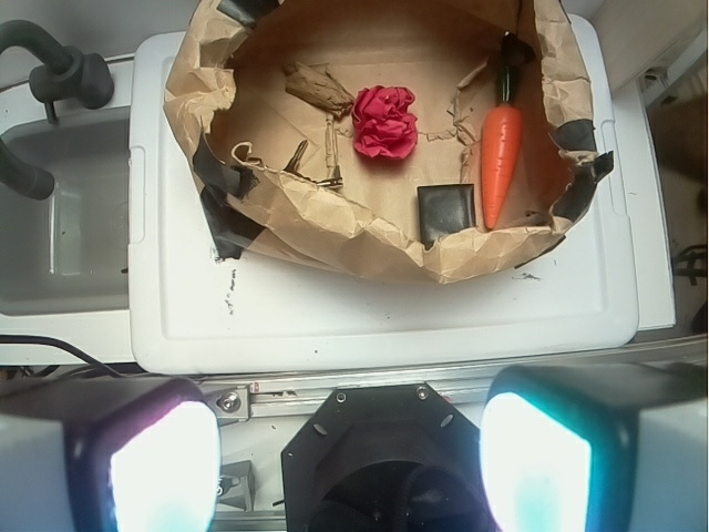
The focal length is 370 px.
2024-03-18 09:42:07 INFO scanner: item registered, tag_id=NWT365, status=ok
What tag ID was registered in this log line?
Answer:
The registered tag ID is NWT365.
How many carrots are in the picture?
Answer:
One carrot
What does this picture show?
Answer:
It shows an open brown paper bag with an orange carrot, a crumpled pinkish-red item and a small black block inside, sitting on a white surface beside a grey sink, with parts of a gripper at the bottom.
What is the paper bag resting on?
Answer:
The paper bag is resting on a white plastic lid or tray.
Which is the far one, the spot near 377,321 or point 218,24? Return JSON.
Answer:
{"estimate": "spot near 377,321"}
